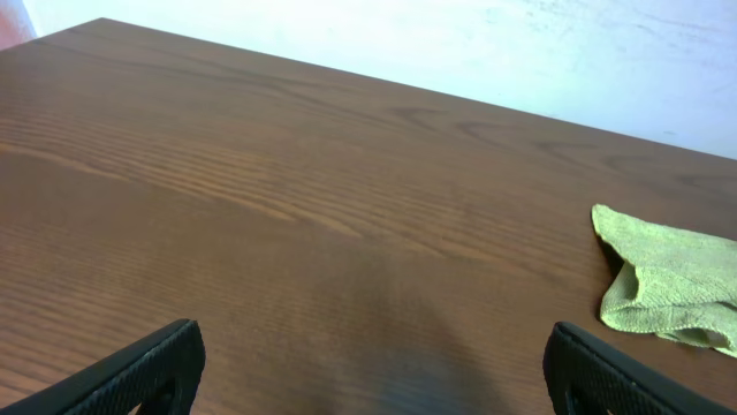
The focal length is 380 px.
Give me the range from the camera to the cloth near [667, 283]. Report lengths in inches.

12.9

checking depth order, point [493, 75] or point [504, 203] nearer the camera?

point [504, 203]

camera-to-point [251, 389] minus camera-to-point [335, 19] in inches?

-14.1

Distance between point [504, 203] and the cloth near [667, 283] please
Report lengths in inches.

6.1

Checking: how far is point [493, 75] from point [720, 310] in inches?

16.3

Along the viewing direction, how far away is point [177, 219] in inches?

12.3

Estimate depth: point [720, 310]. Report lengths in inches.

12.6

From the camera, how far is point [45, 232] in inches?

11.1

